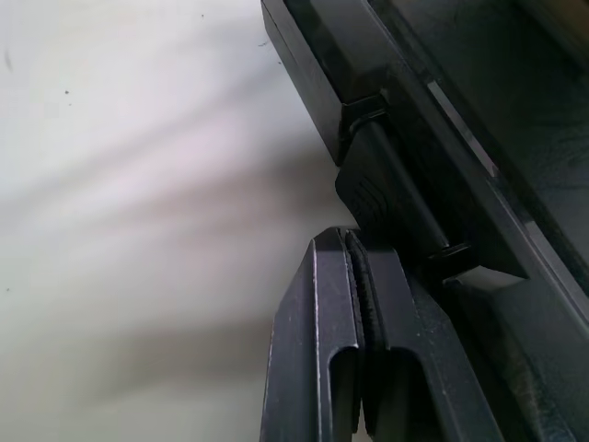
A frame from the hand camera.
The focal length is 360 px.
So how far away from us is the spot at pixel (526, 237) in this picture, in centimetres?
The spot at pixel (526, 237) sits about 6.3cm away.
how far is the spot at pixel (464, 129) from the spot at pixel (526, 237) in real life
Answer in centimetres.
Just about 2.3cm.
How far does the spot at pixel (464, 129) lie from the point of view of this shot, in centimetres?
The camera is 7.0cm from the spot at pixel (464, 129).
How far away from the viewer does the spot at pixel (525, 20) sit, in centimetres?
8.3cm, roughly.
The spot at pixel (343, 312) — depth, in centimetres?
Somewhere near 6.2cm.
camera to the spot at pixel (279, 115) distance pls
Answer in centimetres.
The spot at pixel (279, 115) sits about 12.2cm away.
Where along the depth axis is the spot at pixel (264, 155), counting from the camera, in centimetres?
Its depth is about 11.7cm.
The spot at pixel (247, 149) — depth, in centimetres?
Roughly 11.8cm from the viewpoint.
